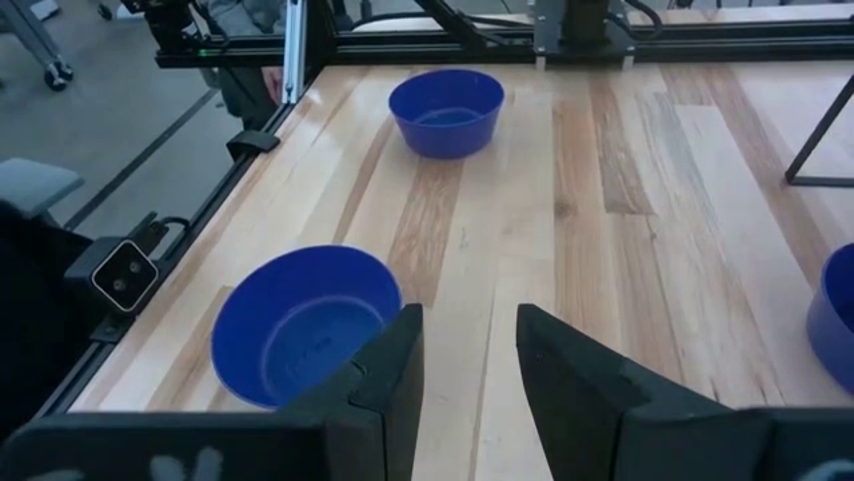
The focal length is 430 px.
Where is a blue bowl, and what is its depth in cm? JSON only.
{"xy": [315, 302], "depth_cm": 32.3}
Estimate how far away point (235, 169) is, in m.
0.461
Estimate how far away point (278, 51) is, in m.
0.629
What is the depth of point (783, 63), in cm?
50.6
